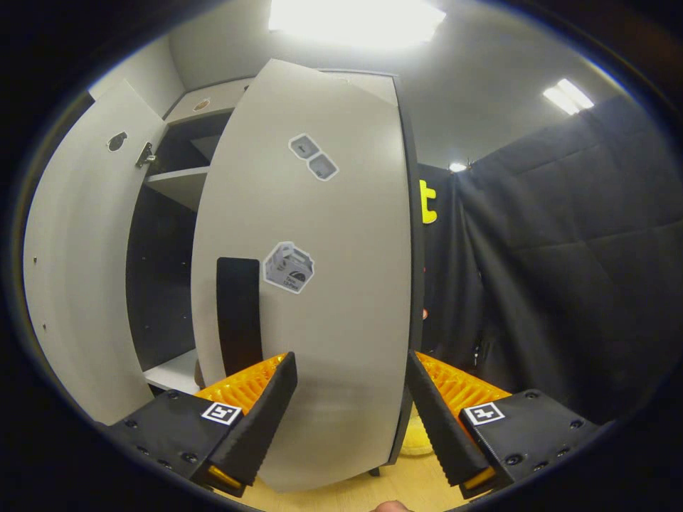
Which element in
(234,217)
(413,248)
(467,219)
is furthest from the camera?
(467,219)

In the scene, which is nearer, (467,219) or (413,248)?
(413,248)

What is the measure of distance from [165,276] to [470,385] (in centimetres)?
57.8

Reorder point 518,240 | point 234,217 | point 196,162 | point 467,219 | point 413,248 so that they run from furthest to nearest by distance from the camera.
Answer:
point 467,219 > point 518,240 > point 196,162 > point 413,248 > point 234,217

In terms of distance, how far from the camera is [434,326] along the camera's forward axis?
3.208 ft

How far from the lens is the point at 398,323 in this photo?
270 mm

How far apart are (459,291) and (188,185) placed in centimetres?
111.8

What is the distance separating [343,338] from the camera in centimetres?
24.7

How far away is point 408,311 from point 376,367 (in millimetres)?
93

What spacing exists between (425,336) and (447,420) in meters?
1.027

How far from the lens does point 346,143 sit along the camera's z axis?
0.278 meters

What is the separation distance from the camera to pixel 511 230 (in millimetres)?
749

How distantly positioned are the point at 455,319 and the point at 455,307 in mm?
67

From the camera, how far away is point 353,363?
9.75 inches

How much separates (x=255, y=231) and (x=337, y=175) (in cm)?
12.6

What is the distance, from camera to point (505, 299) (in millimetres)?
754

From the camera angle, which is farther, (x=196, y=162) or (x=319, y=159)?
(x=196, y=162)

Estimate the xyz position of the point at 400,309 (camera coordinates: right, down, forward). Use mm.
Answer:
(74, 77, 273)

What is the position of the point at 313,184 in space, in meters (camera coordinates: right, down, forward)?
(-0.034, -0.096, 0.256)

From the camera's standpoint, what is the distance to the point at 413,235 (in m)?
0.289

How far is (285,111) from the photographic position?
259mm

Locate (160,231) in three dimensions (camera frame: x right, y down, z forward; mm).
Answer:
(-405, -65, 384)

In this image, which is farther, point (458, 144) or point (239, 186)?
point (458, 144)
